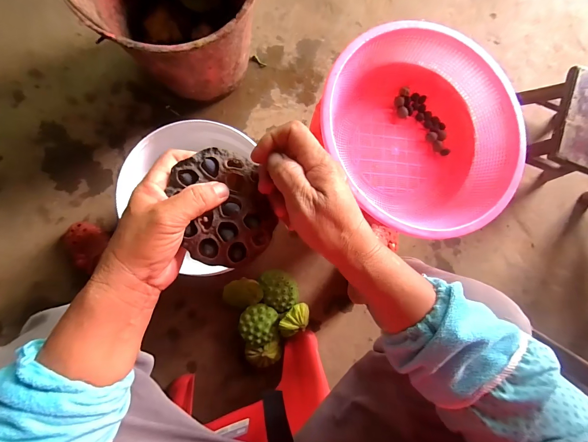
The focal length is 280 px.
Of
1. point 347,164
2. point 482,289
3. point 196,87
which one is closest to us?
point 482,289

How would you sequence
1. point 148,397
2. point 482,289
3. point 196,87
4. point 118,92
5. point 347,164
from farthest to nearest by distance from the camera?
point 118,92 > point 196,87 > point 347,164 > point 148,397 > point 482,289

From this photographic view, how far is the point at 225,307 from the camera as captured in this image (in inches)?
28.57

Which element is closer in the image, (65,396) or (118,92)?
(65,396)

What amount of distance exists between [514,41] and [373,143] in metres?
0.66

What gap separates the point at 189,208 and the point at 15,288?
2.500ft

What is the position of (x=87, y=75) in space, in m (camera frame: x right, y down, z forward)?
(-0.510, -0.358, 0.691)

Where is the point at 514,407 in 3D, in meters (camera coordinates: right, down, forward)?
(0.160, 0.135, 0.203)

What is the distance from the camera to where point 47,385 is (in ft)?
0.65

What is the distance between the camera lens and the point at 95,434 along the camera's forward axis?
21.9 cm

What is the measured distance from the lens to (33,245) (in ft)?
2.23

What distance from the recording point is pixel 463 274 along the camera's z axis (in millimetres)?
799

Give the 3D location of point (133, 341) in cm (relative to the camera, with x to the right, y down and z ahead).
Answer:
(-13.9, 10.5, 24.4)

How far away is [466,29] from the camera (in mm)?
766

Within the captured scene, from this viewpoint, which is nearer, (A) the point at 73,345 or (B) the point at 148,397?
(A) the point at 73,345

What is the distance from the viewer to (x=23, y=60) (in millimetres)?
683

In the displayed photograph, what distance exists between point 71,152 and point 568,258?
135.5 centimetres

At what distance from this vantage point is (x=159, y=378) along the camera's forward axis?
2.257ft

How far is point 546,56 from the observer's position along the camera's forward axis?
2.560 feet

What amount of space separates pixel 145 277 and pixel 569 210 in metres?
1.08

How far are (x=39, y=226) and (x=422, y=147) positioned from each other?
2.908 feet

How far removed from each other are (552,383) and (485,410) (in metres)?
0.05
